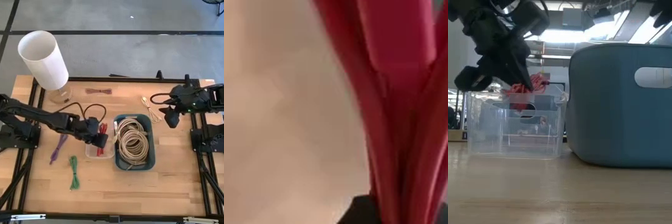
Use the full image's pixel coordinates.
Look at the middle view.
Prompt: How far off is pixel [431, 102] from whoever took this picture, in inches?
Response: approximately 3.0 inches

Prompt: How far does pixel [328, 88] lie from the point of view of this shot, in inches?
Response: approximately 8.4 inches

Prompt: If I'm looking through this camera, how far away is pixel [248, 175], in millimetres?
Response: approximately 197 millimetres

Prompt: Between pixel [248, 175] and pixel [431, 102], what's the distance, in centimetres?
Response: approximately 13.4 centimetres

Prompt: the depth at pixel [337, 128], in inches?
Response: approximately 8.6 inches

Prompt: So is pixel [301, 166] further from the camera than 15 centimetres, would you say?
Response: yes

